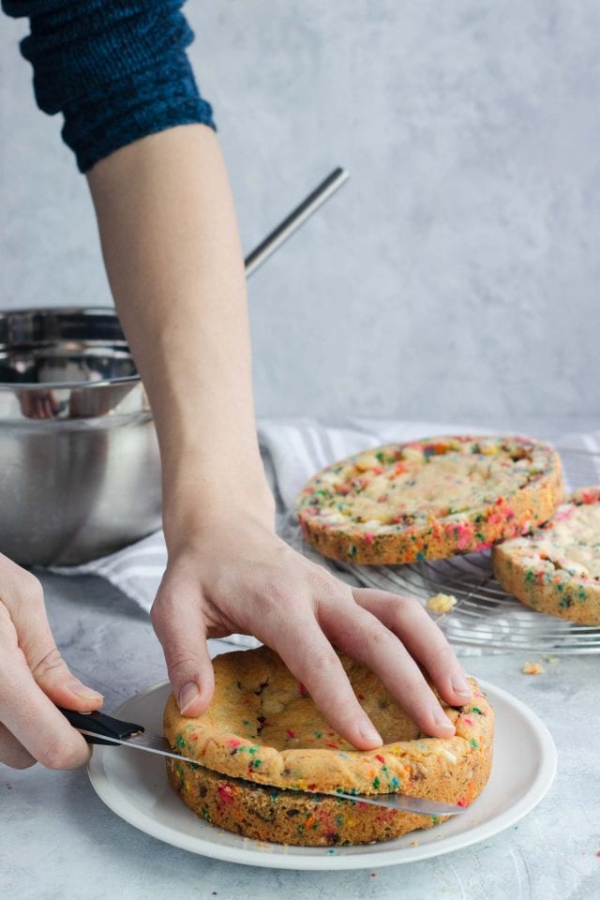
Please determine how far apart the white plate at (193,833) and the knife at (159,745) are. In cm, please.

5.3 centimeters

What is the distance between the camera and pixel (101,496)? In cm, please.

112.7 centimeters

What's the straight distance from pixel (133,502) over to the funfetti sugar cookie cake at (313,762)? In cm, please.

41.2 centimeters

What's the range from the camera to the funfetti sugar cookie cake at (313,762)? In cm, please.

76.7 centimeters

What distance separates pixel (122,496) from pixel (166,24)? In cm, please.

29.9 centimeters

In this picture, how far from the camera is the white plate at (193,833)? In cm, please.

77.6 centimeters

